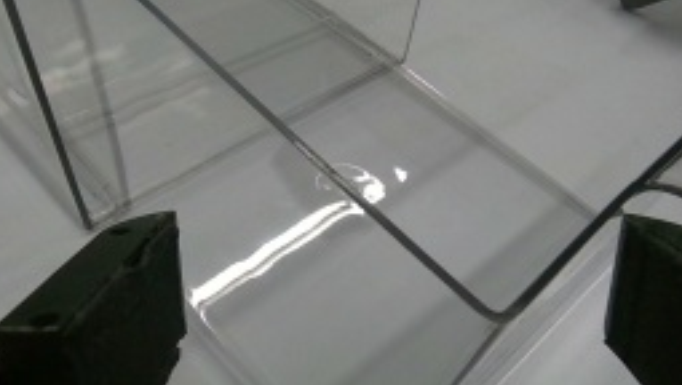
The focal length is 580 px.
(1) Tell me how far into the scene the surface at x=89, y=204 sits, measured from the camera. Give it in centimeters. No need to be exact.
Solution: Maybe 19 centimeters.
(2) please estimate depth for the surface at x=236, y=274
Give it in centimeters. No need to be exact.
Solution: Looks like 18 centimeters.
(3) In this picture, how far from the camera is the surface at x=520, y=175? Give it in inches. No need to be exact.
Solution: It's 9 inches away.
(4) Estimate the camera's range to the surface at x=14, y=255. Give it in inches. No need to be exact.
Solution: 7 inches, roughly.
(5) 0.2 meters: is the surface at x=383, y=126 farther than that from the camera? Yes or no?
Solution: Yes
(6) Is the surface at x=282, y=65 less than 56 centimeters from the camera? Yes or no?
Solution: Yes
